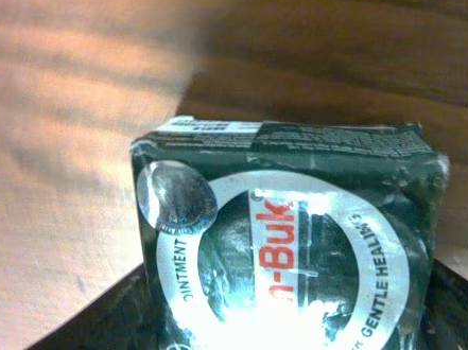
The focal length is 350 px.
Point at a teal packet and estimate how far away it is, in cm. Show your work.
Pixel: (288, 207)
Endpoints: (140, 232), (434, 232)
Size in the image = 434 − 140 = 294 px
Real size ≈ 5.8 cm
Depth = focal length × real size / size in the image = 350 × 5.8 / 294 = 6.9 cm
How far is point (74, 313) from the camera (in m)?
0.123
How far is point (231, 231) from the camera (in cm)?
6.8
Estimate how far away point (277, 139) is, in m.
0.072
